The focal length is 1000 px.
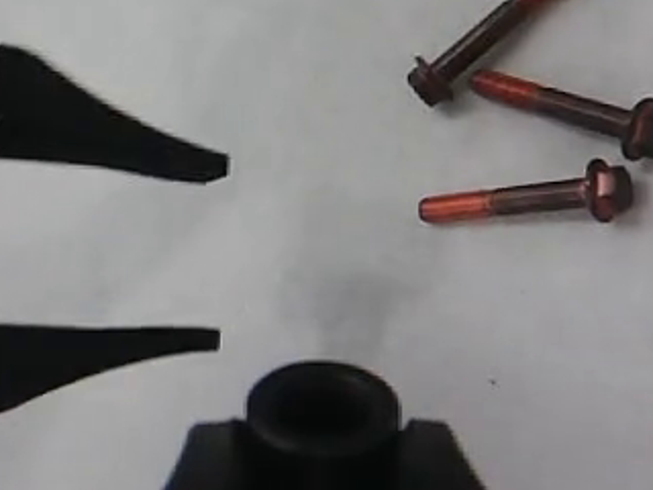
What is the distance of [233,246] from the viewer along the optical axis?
41.7cm

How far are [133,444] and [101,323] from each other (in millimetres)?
58

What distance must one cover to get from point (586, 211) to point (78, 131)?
0.17 metres

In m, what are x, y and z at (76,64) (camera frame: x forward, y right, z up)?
(0.495, -0.124, 0.090)

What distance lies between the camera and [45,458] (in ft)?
1.48

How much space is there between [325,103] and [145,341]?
159 millimetres

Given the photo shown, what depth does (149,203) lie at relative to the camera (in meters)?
0.45

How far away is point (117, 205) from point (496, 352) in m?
0.20

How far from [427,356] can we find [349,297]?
40mm

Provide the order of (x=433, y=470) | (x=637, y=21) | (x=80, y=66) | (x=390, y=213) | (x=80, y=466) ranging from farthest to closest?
(x=80, y=66)
(x=80, y=466)
(x=390, y=213)
(x=637, y=21)
(x=433, y=470)

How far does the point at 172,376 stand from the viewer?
1.381ft

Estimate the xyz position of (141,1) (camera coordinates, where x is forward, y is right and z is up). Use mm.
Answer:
(478, -89, 117)

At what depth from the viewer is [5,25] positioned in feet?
1.75

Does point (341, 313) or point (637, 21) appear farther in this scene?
point (341, 313)

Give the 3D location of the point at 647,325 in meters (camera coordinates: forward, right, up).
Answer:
(0.319, 0.100, -0.025)

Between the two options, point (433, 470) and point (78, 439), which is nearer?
point (433, 470)

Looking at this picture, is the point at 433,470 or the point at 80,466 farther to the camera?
the point at 80,466

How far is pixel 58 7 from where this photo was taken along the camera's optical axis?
1.679ft

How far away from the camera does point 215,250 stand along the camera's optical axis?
0.42 metres

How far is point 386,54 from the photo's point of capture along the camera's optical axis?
39.3 cm

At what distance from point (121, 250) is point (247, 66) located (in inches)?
3.95

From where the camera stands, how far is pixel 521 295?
344 mm

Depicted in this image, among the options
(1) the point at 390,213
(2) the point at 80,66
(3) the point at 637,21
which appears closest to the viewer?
(3) the point at 637,21
